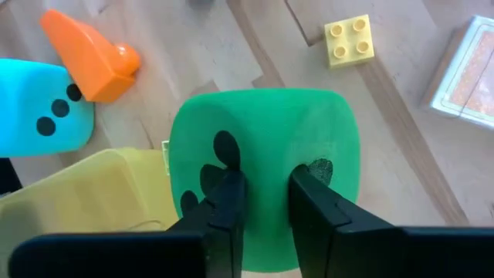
From the camera's perspective on the wrist, up or down to point at the yellow block at (349, 38)? Use a full sentence.
Per the wrist feed, pointing the jaws at the yellow block at (349, 38) needs a move up.
Where's the yellow block at (349, 38) relative to the claw, left or right? Use a full sentence.
To line up with the yellow block at (349, 38), the gripper must shift right.
At what distance from the camera does the yellow block at (349, 38) appear? No need to be exact. Use a full sentence.
In camera coordinates, the yellow block at (349, 38) has a depth of 185 mm.
